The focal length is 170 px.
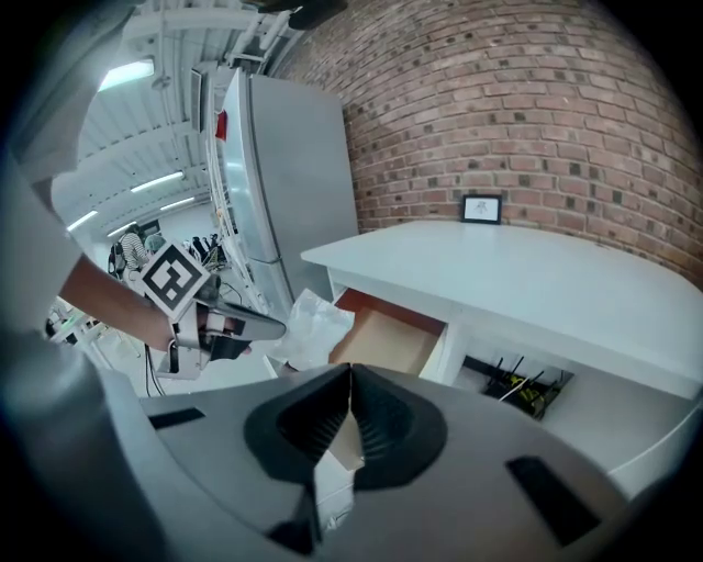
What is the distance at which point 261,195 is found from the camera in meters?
0.544

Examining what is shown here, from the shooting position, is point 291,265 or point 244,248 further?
point 244,248

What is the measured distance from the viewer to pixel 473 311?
19.3cm

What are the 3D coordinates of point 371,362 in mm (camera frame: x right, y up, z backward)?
(43, -201, -380)

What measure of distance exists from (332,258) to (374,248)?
0.308 ft

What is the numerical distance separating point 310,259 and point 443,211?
0.623m

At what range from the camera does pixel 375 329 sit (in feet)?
1.469

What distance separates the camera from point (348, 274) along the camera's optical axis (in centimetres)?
37.4

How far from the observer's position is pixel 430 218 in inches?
27.83

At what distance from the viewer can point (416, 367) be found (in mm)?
324

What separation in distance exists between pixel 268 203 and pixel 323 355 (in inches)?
23.78

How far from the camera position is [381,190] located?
2.695 ft

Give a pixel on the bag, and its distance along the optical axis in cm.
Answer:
(313, 330), 23.5 cm

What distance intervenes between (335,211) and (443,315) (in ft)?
2.467

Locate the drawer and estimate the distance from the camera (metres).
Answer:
(389, 339), 0.406 metres

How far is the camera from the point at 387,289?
0.302 metres

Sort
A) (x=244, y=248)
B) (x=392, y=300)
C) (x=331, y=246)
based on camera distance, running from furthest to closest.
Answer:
(x=244, y=248) > (x=331, y=246) > (x=392, y=300)

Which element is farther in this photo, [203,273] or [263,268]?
[263,268]

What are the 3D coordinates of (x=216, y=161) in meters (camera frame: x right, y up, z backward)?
(-0.843, 0.732, -0.716)

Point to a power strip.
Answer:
(523, 386)
